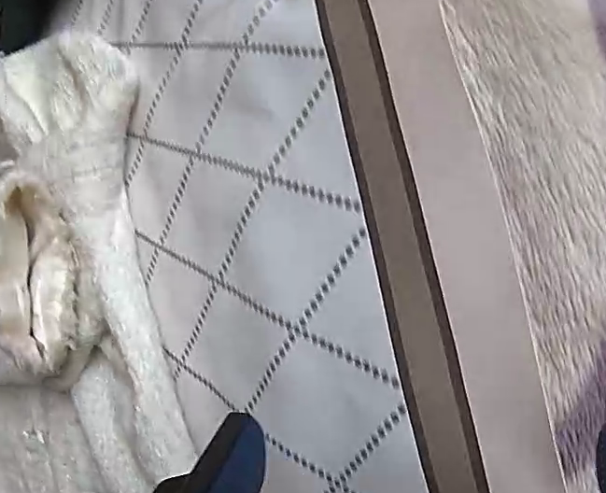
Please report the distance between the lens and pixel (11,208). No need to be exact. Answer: 34 centimeters
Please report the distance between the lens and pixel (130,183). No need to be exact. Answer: 35 centimeters
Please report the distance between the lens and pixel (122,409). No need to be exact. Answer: 34 centimeters
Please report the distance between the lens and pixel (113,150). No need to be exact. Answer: 35 centimeters
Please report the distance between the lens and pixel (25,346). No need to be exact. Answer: 34 centimeters
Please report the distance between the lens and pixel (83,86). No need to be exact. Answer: 39 centimeters
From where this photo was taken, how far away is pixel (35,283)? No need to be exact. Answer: 35 centimeters
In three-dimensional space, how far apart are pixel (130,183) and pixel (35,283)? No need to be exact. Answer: 9 centimeters
